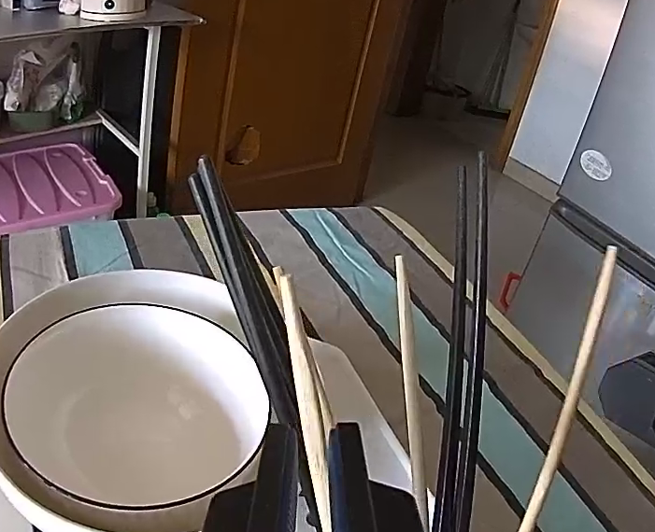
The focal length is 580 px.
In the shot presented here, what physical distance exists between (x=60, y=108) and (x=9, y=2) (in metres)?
0.333

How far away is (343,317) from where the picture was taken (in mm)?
431

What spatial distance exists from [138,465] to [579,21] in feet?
9.166

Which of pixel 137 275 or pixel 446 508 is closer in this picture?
pixel 446 508

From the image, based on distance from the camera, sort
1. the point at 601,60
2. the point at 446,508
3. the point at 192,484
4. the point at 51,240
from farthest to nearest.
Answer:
the point at 601,60 > the point at 51,240 > the point at 192,484 > the point at 446,508

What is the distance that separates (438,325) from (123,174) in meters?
1.211

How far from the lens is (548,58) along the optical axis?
8.443 feet

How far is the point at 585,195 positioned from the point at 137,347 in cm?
84.6

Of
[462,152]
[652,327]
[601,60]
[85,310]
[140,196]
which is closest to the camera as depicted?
[85,310]

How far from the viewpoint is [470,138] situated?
3.296m

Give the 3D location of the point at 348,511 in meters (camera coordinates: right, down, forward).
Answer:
(0.003, 0.039, 0.086)

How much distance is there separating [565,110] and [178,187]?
6.463 ft

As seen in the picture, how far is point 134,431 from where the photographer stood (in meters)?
0.249

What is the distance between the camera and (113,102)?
4.714ft

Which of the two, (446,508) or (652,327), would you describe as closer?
(446,508)

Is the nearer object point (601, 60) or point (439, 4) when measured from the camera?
point (601, 60)

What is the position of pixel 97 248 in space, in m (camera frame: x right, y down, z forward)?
(-0.181, -0.015, 0.428)

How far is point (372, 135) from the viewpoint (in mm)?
2026

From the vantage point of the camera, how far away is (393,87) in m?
3.190

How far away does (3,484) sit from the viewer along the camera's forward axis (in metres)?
0.179

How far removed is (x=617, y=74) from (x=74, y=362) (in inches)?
34.96

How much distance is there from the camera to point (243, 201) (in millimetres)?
1754

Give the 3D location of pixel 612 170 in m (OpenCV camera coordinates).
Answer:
(0.471, -0.162, 0.860)
